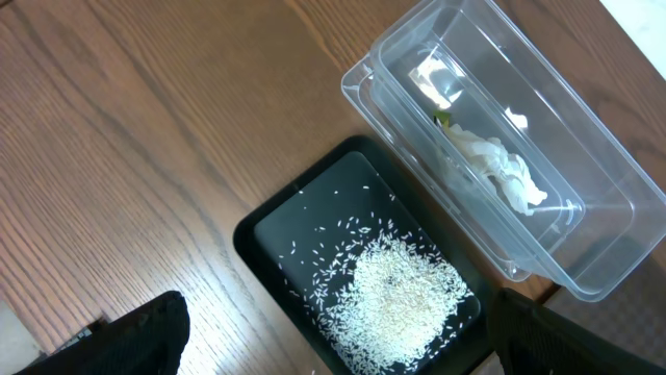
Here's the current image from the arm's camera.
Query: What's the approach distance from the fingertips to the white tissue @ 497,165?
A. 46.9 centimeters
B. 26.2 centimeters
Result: B. 26.2 centimeters
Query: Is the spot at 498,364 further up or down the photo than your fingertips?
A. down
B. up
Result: A. down
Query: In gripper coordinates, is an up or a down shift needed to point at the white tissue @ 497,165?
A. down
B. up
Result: A. down
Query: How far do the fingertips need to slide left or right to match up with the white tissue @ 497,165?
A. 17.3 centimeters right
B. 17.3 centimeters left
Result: A. 17.3 centimeters right
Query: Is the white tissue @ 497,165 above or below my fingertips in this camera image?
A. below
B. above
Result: B. above
